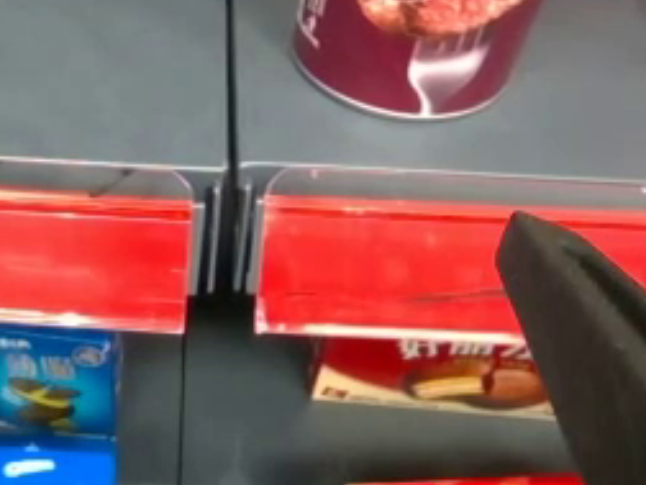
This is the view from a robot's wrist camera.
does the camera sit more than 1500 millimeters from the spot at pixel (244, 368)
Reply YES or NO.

NO

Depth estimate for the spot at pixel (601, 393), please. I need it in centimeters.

Roughly 10.8 centimeters

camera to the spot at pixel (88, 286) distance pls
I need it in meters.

Roughly 0.232 meters

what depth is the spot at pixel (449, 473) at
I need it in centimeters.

Roughly 63.5 centimeters

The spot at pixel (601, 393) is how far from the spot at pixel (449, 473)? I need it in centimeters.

Roughly 55.0 centimeters

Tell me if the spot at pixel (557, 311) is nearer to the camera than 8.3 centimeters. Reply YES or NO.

NO

